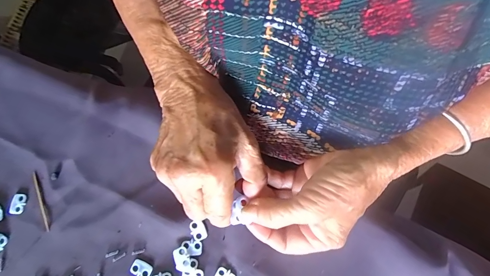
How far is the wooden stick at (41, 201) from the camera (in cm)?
28.3
